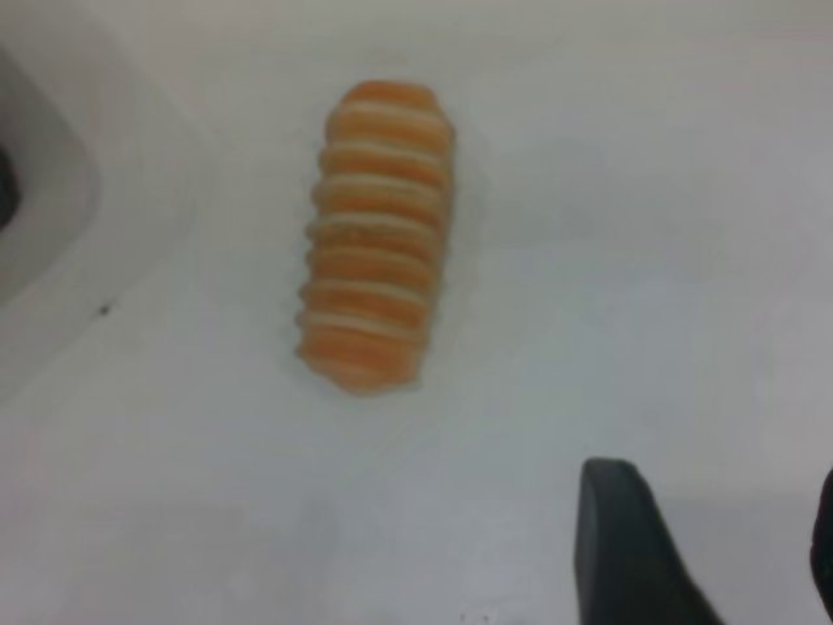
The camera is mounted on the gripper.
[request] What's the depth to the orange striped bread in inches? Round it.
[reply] 14 inches
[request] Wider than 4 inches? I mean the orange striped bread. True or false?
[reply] false
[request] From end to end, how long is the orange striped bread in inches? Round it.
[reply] 6 inches
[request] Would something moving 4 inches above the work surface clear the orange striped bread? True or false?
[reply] true
